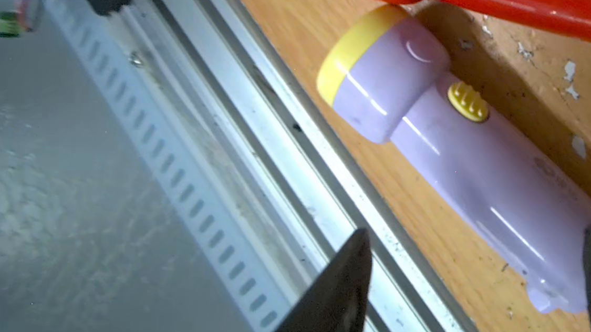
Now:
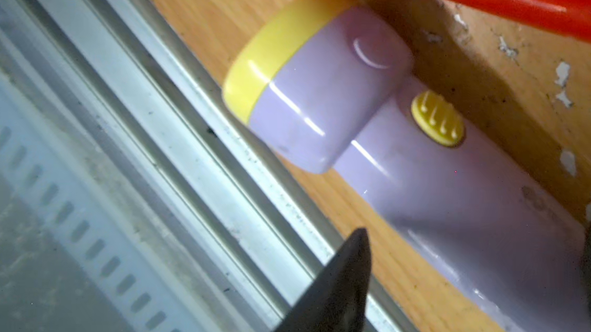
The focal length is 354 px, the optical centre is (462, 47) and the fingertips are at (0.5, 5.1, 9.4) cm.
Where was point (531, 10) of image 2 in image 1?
[532, 14]
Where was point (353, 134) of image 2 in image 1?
[404, 111]
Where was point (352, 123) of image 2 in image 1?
[404, 103]
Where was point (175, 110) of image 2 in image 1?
[272, 109]
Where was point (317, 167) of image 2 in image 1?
[378, 138]
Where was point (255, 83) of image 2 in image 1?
[338, 74]
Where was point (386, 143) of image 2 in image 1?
[428, 117]
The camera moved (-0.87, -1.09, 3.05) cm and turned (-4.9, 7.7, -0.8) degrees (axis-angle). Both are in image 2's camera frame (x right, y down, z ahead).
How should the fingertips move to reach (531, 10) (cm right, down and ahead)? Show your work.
In image 1: (532, 14)
Lens distortion: small
With the camera's turn undone = (532, 14) rotated by (4.9, -7.7, 0.8) degrees = (485, -15)
Disparity in x = 485 − 531 = -46 px
Pixels from centre = 485 − 462 = 23 px
Depth = (focal length × move right − pixels from centre × move ahead) ÷ disparity = (354 × (-0.87) − 23 × 3.05) ÷ (-46) = (-307.98 − 70.15) ÷ (-46) = -378.13 ÷ (-46) = 8.2 cm
Right of the camera = (x − centre x) × depth ÷ focal length = (531 − 462) × 8.2 ÷ 354 = 1.6 cm
Down from the camera = (y − centre y) × depth ÷ focal length = (10 − 47) × 8.2 ÷ 354 = -0.9 cm
Offset = (right, down, depth) − fingertips = (1.6, -0.9, 8.2) − (0.5, 5.1, 9.4) = (1.1, -6.0, -1.2) cm
Between the fingers? no
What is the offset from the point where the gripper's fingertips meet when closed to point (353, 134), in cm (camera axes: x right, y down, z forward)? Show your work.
In image 1: (404, 111)
Lens distortion: small
With the camera's turn undone = (404, 111) rotated by (4.9, -7.7, 0.8) degrees = (354, 80)
Disparity in y = 80 − 134 = -54 px
Pixels from centre = 80 − 47 = 33 px
Depth = (focal length × move down − pixels from centre × move ahead) ÷ disparity = (354 × (-1.09) − 33 × 3.05) ÷ (-54) = (-385.86 − 100.65) ÷ (-54) = -486.51 ÷ (-54) = 9.0 cm
Right of the camera = (x − centre x) × depth ÷ focal length = (353 − 462) × 9.0 ÷ 354 = -2.8 cm
Down from the camera = (y − centre y) × depth ÷ focal length = (134 − 47) × 9.0 ÷ 354 = 2.2 cm
Offset = (right, down, depth) − fingertips = (-2.8, 2.2, 9.0) − (0.5, 5.1, 9.4) = (-3.3, -2.9, -0.4) cm
Between the fingers? no
